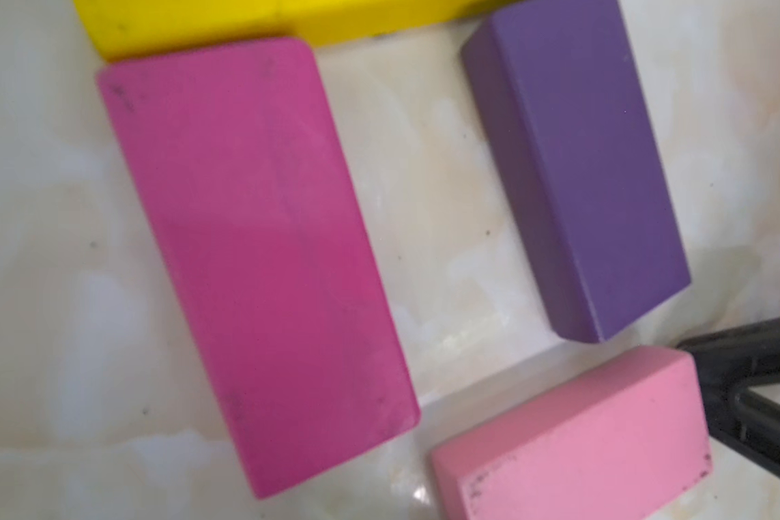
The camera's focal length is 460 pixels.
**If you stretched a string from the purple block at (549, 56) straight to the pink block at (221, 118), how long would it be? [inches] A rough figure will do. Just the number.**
2

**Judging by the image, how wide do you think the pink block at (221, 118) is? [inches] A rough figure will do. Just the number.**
1

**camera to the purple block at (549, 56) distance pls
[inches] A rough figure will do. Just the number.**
3

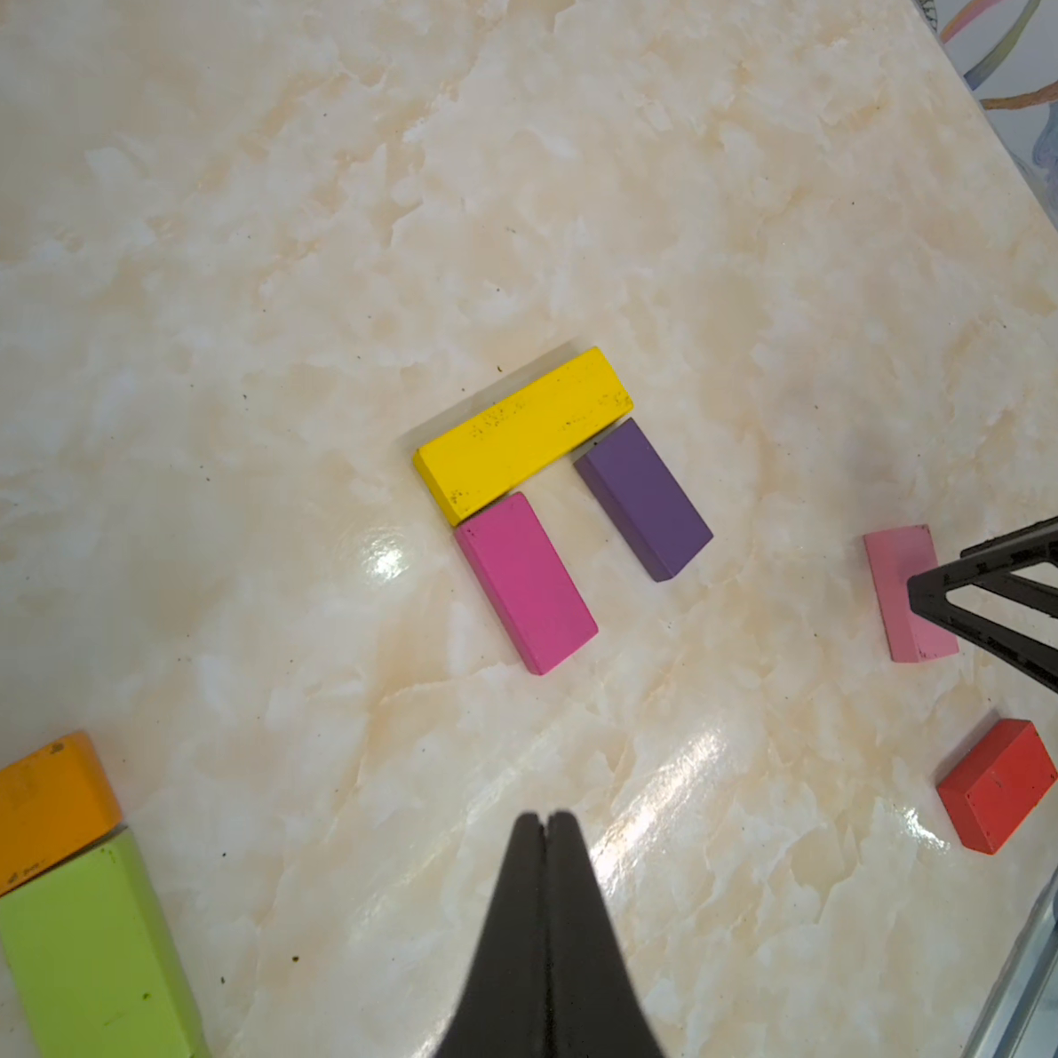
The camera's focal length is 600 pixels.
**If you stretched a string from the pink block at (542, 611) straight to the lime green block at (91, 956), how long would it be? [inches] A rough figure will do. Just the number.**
6

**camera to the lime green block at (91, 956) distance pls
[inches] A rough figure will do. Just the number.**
6

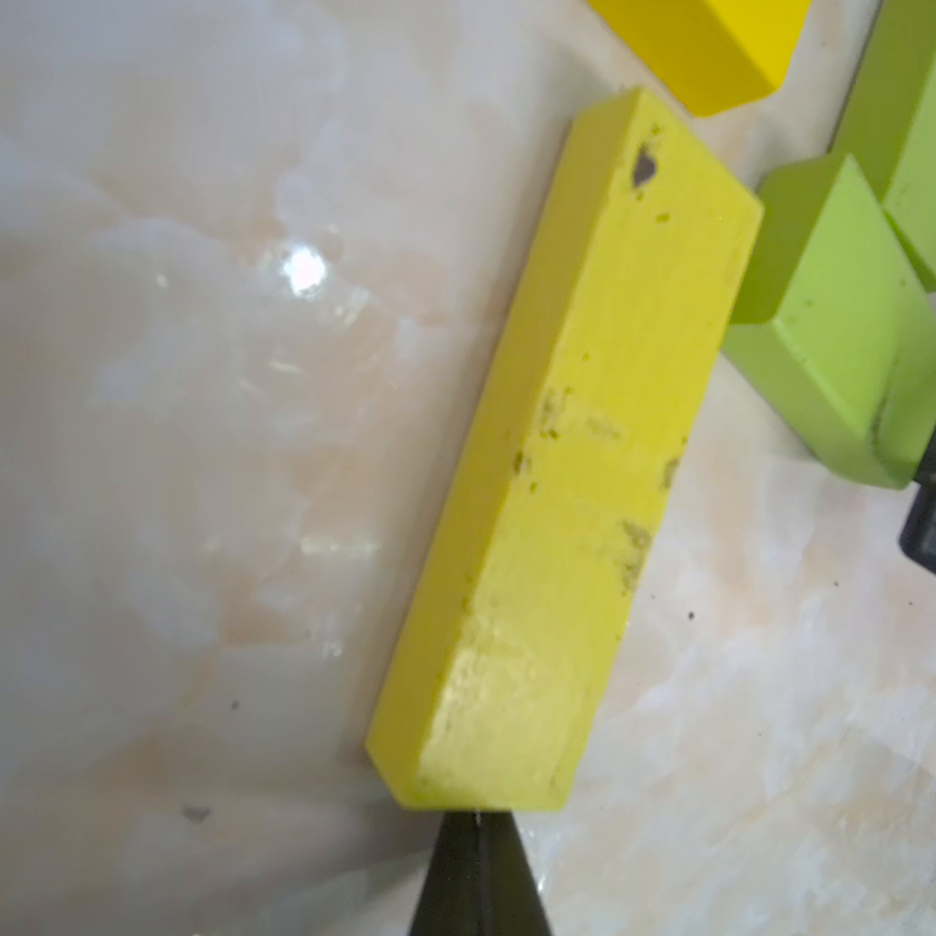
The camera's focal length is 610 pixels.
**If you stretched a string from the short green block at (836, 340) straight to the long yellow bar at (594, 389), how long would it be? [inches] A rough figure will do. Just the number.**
2

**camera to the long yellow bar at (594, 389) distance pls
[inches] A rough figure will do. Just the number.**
3

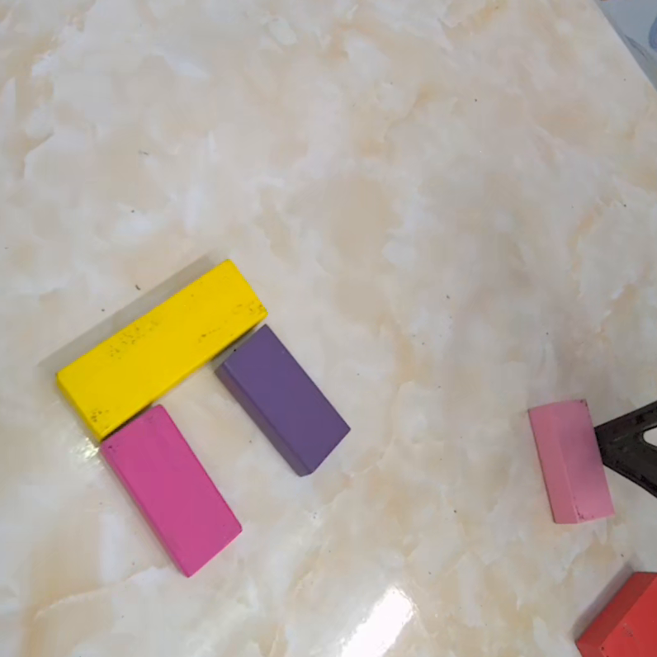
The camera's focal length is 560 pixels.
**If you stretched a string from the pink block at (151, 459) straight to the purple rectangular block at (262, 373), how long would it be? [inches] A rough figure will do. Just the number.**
2

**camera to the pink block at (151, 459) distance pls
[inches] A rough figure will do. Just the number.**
9

